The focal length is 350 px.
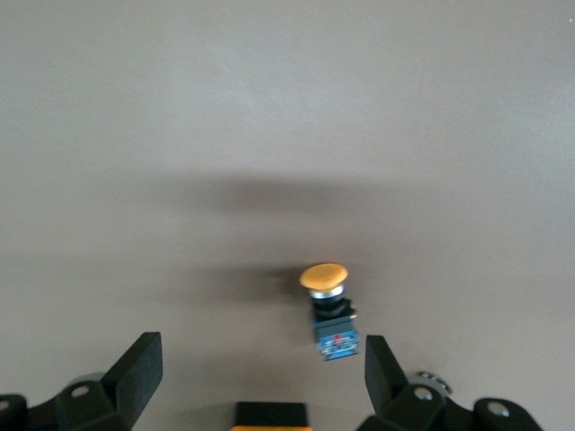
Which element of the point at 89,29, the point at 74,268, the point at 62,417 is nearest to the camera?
the point at 62,417

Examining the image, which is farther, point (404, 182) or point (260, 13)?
point (404, 182)

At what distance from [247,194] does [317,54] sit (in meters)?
0.13

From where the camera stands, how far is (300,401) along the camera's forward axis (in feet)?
1.13

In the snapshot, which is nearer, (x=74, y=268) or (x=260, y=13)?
(x=260, y=13)

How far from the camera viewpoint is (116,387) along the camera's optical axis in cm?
11.2

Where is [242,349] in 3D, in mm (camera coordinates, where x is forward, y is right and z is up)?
(328, -45, -126)

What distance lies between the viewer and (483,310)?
33.2 cm

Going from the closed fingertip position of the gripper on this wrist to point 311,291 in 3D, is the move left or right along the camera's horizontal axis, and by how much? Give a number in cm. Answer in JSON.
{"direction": "right", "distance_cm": 2.9}

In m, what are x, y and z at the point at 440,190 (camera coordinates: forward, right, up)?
(0.306, 0.133, 0.023)

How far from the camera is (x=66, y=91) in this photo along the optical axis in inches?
10.81

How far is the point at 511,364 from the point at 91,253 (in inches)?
16.37

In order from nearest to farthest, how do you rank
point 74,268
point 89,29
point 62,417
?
point 62,417 < point 89,29 < point 74,268

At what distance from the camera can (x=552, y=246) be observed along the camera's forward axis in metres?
0.32

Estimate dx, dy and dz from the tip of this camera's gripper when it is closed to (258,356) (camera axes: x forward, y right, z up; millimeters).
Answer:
(167, -19, -73)

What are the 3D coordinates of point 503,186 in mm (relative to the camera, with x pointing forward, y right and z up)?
(308, 191, 27)

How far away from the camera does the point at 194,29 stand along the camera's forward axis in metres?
0.27

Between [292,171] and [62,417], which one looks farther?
[292,171]

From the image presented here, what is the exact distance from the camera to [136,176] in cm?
29.1

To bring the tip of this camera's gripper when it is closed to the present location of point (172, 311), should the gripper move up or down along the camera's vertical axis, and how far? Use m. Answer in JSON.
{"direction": "down", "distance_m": 0.027}

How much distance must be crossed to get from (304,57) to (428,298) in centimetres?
24.2

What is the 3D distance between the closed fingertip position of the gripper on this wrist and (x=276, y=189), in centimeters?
15.9

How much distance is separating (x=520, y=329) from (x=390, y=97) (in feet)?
0.85

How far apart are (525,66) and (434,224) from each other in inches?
5.89

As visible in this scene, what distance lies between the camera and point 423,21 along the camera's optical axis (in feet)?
0.91

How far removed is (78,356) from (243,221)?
0.20 m

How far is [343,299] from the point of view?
0.31 meters
